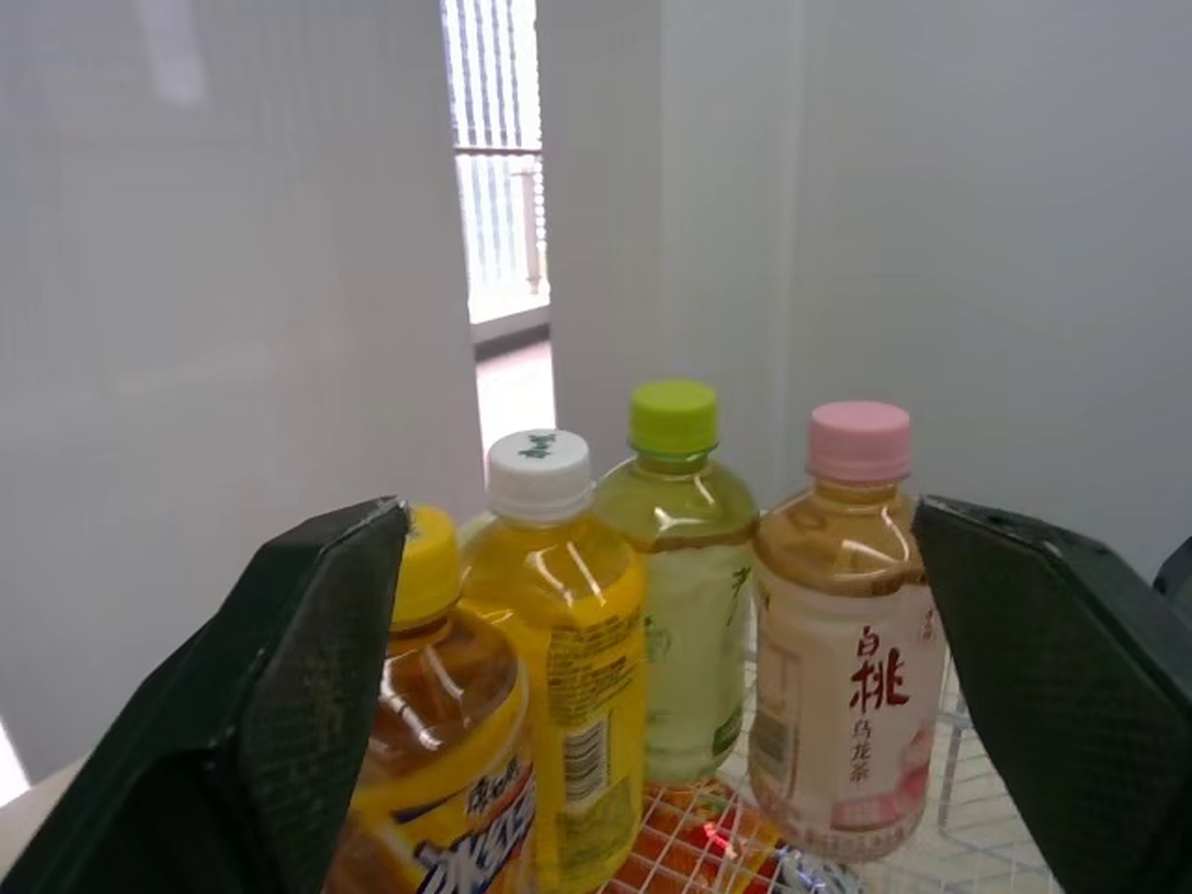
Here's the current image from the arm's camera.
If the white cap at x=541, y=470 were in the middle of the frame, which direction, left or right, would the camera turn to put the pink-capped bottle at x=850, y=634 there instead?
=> Right
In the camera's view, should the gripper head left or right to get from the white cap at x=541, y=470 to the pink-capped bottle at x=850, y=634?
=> Right
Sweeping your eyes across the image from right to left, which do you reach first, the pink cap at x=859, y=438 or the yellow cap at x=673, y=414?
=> The pink cap
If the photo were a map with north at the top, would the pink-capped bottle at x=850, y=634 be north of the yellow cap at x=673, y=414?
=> No
